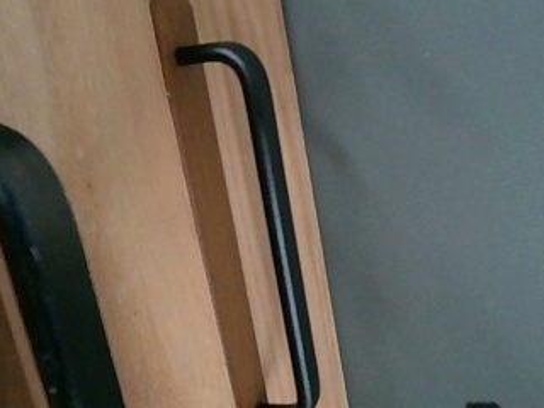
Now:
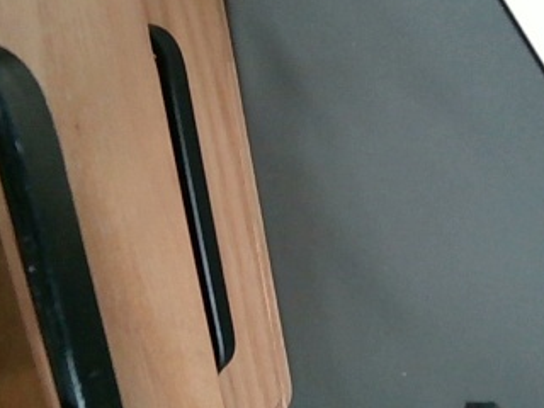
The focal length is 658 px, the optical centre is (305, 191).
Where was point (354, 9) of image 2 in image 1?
[428, 15]
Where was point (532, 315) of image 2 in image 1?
out of view
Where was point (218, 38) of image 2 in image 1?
[279, 47]
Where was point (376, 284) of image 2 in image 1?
[445, 309]
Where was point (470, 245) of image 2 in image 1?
out of view
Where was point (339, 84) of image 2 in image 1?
[409, 96]
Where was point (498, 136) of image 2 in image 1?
out of view
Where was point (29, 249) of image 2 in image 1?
moved
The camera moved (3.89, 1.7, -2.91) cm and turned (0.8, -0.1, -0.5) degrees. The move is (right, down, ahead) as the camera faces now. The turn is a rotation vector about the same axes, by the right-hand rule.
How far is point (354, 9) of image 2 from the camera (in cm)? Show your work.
Match in image 1: (428, 15)
Lens distortion: small
Corrected for the turn = (428, 15) rotated by (-0.8, 0.1, 0.5) degrees = (430, 26)
Disparity in x = 430 - 354 = 76 px
Pixels from centre = 430 - 305 = 125 px
Depth = (focal length · move right - pixels from centre · move ahead) / disparity = (658 · 3.89 - 125 · (-2.91)) / 76 = (2559.62 - (-363.75)) / 76 = 2923.37 / 76 = 38.5 cm
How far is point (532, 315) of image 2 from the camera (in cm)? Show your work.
Match in image 1: out of view, so can't triangulate
Depth by eye ≈ 39.6 cm
